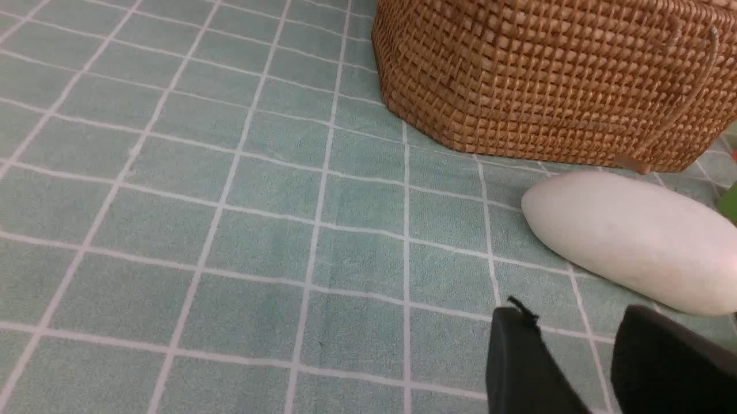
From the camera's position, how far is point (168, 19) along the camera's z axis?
0.353m

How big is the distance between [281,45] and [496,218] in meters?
0.194

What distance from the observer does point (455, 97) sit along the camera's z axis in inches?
12.26

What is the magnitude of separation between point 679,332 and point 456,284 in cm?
15.9

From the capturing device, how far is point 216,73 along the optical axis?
32.5 cm

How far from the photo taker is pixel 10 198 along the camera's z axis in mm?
226

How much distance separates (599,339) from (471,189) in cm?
10.7

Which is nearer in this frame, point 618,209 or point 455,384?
point 455,384

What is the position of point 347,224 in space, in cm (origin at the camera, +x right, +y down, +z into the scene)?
(-1.2, 0.6, 26.7)

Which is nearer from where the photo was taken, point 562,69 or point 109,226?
point 109,226

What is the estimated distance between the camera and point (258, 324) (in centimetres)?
21.6

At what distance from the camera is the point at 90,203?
0.235 metres

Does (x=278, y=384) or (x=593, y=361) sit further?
(x=593, y=361)

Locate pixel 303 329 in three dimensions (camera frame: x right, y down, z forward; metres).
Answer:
(-0.029, 0.049, 0.219)

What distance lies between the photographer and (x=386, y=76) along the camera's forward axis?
34.8cm

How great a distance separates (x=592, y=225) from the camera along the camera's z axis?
265mm

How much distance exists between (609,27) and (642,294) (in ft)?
0.478
